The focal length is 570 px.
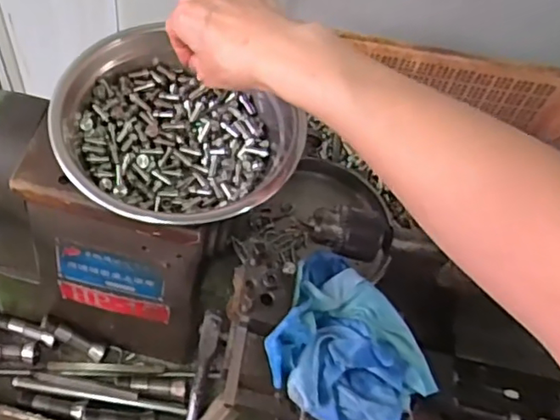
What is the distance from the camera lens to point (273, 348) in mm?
427

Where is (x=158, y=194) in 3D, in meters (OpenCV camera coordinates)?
(-0.089, -0.011, 0.408)

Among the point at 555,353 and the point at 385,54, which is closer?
the point at 555,353

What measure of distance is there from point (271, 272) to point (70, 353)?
315 millimetres

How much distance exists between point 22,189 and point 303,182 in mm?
283

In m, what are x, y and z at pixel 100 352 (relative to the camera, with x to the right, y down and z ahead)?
(-0.196, 0.156, 0.609)

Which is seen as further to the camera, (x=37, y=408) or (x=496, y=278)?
(x=37, y=408)

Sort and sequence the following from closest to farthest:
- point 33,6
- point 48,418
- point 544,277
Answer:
1. point 544,277
2. point 48,418
3. point 33,6

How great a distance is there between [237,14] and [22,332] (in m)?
0.448

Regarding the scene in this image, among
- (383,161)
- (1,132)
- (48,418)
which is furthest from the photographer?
(48,418)

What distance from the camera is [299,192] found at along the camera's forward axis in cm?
58.0

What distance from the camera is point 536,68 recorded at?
76.2 cm

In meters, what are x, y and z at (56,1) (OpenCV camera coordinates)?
(-0.349, -0.330, 0.832)

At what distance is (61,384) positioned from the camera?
0.596m

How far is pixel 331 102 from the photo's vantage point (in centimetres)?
31.9

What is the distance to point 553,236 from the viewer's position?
0.265 metres

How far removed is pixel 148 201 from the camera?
15.56 inches

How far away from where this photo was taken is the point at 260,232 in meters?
0.548

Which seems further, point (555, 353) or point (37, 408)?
point (37, 408)

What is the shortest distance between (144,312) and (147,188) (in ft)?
0.604

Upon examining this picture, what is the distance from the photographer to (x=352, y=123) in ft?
1.029

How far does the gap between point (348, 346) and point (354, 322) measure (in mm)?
20

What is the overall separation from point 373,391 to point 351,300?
0.065 meters
